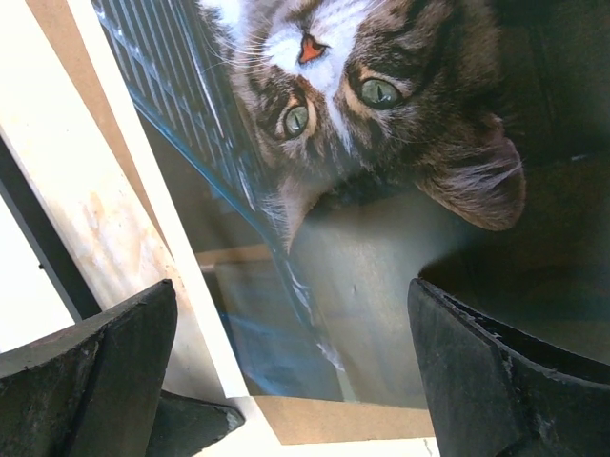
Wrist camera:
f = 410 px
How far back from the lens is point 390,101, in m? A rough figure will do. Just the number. 0.13
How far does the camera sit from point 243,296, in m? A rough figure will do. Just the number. 0.21
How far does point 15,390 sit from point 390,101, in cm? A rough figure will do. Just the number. 12
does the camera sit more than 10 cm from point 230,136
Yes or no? yes
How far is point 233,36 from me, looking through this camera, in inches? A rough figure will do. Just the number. 6
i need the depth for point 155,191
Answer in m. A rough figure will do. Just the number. 0.22
